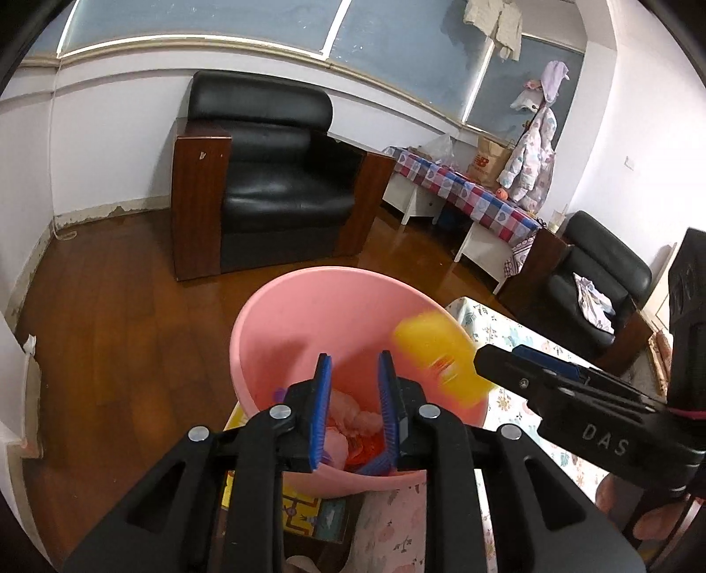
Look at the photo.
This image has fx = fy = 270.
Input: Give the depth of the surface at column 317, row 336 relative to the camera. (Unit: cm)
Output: The surface at column 317, row 336 sits about 31.3 cm away.
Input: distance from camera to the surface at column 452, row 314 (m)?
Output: Around 0.379 m.
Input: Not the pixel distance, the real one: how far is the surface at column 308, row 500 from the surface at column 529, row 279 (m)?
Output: 1.513 m
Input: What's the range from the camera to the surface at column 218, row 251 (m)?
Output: Depth: 0.902 m.
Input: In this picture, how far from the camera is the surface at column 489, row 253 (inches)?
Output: I'd estimate 62.1 in.
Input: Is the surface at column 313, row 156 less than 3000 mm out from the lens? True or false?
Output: True
